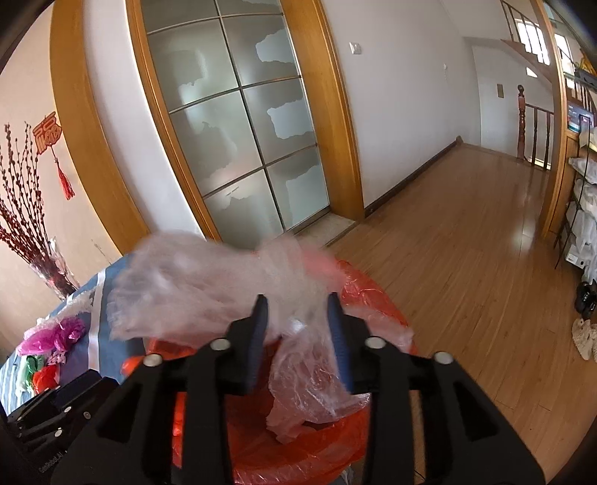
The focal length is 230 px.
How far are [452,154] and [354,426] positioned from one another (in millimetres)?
3335

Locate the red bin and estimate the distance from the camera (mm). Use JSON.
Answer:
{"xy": [377, 299], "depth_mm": 209}

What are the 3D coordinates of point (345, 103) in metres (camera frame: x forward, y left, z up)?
(1.157, -0.279, 0.819)

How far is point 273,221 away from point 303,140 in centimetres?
58.9

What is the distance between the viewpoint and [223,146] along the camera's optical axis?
1143mm

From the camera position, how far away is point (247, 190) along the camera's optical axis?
1.341m

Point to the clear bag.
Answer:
(224, 284)

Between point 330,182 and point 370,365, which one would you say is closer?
point 370,365

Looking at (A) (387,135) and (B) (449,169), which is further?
(B) (449,169)

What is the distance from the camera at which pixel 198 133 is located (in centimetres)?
102.9

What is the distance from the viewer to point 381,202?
1732 mm

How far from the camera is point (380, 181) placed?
5.392 feet

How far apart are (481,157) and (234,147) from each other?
10.245 feet

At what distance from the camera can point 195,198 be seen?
0.858 meters

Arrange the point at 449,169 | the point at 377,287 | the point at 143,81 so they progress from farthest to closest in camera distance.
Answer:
the point at 449,169 > the point at 143,81 > the point at 377,287

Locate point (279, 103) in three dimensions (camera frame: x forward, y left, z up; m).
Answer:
(1.234, 0.117, 0.857)

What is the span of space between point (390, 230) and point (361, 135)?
671 millimetres

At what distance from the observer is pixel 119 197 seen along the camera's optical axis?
2.141 ft

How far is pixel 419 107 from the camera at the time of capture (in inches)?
66.86
